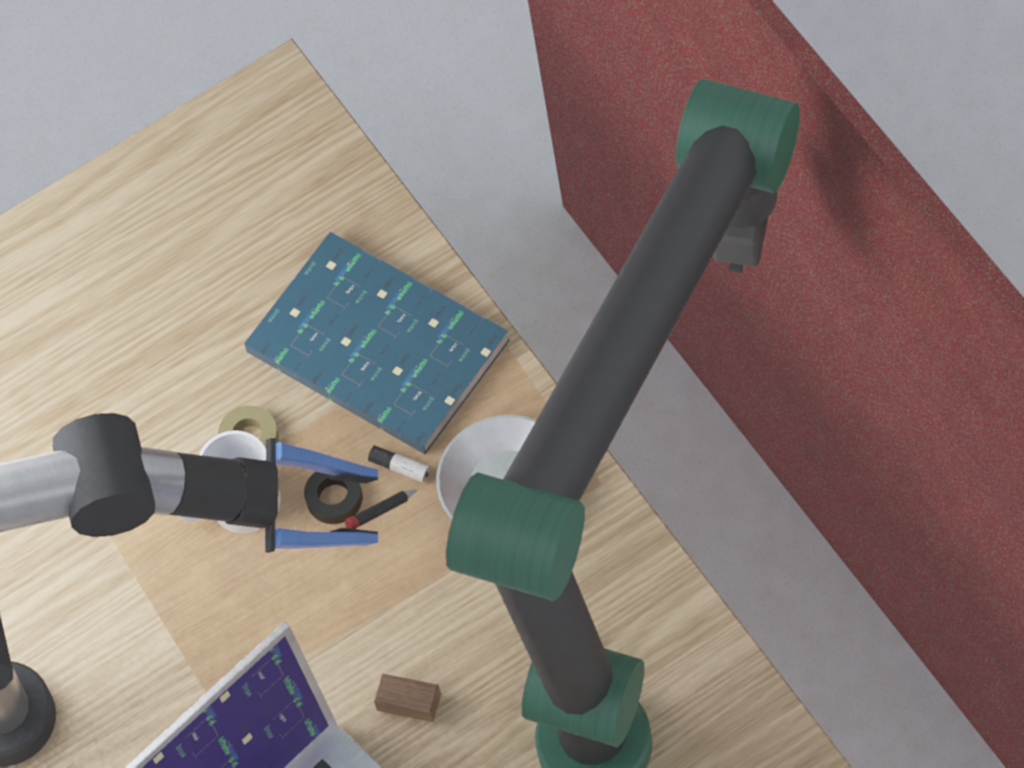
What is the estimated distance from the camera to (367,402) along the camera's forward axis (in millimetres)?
4354

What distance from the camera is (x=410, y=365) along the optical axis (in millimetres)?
4370

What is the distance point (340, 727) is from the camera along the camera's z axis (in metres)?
4.198

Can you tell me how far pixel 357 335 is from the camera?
14.410ft

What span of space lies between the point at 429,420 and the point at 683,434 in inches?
33.02

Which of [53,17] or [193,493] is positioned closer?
[193,493]

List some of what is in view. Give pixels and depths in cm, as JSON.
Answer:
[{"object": "marker", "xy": [379, 509], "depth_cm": 404.5}, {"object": "block", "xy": [407, 697], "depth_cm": 418.8}]

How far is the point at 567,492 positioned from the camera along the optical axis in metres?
3.605

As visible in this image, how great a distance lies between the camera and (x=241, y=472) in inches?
154.91

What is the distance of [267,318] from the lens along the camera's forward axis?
173.72 inches

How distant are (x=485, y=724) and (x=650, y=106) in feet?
2.653

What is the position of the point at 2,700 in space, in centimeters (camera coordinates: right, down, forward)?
(-51.4, 31.9, 414.3)

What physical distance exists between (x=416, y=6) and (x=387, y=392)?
1203mm

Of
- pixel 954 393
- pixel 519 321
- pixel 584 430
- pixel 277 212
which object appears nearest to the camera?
pixel 584 430

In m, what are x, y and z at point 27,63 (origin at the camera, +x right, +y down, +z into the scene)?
(-0.644, -0.426, 5.465)

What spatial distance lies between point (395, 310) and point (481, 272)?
2.815 feet

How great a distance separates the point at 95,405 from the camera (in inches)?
173.56

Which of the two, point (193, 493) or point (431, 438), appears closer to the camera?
point (193, 493)
